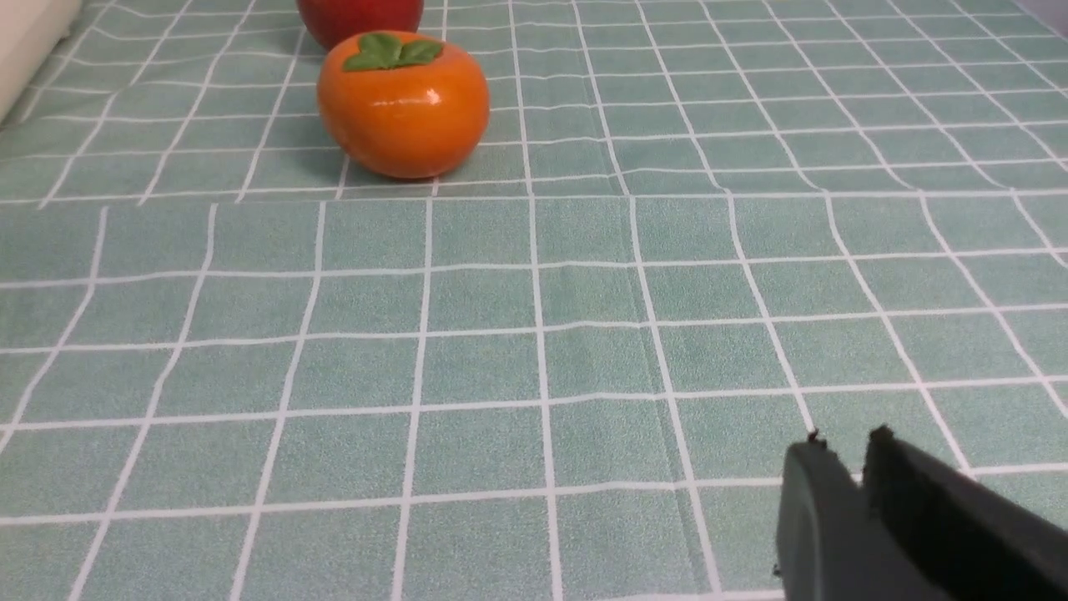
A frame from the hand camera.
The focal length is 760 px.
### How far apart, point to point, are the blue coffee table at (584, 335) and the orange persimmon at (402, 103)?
~14.1 cm

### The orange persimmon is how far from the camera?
~35.0 cm

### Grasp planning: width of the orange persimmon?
~8.3 cm

